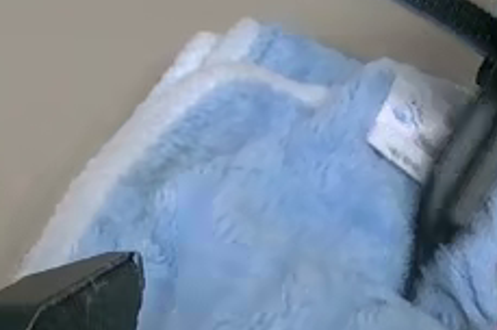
**Question:** Using the camera axes x right, y down, z forward, what are the x, y, z coordinates of the small white tag in cm?
**Answer:** (1.3, -1.9, 20.8)

